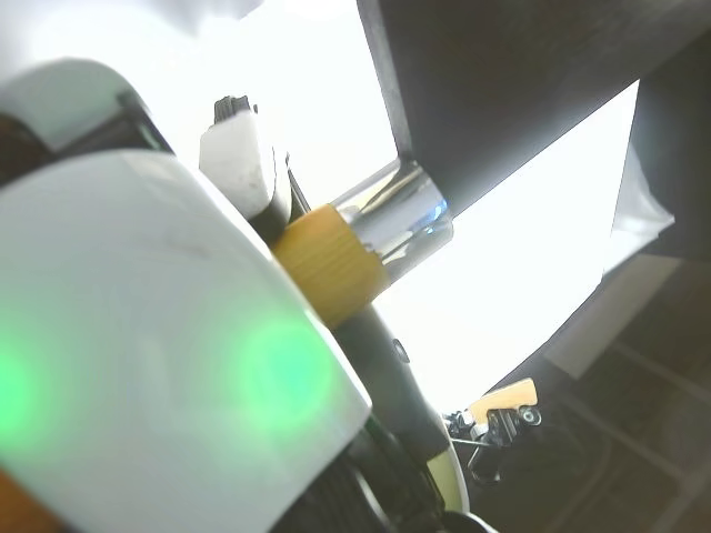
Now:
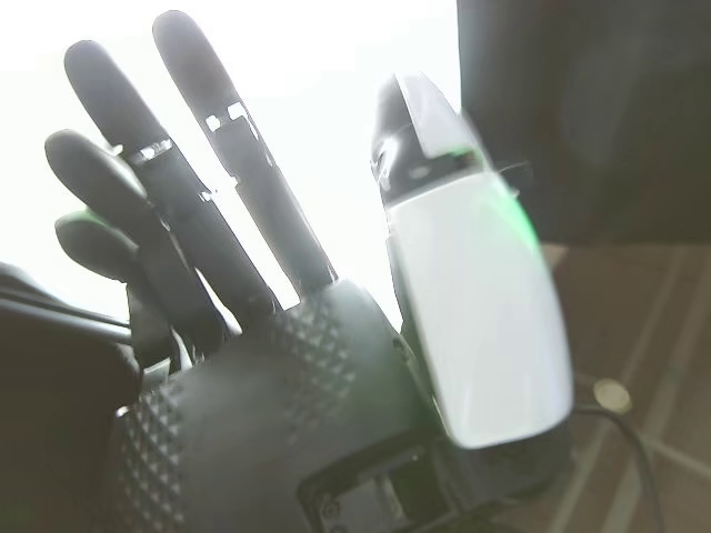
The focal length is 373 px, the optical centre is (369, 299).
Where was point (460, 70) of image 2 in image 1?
[638, 105]
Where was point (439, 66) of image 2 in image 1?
[618, 109]
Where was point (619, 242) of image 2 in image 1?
out of view
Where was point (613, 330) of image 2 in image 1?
out of view
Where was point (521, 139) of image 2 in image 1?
[692, 167]
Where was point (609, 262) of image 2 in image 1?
out of view
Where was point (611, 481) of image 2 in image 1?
out of view
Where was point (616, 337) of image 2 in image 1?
out of view
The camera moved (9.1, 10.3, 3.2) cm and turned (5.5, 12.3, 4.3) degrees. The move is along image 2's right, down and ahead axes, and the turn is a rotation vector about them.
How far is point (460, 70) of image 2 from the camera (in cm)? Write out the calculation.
Match in image 1: (638, 105)
Lens distortion: too large to triangulate
Depth by eye ≈ 51.5 cm
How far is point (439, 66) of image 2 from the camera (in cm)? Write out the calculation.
Match in image 1: (618, 109)
Lens distortion: too large to triangulate
Depth by eye ≈ 47.1 cm
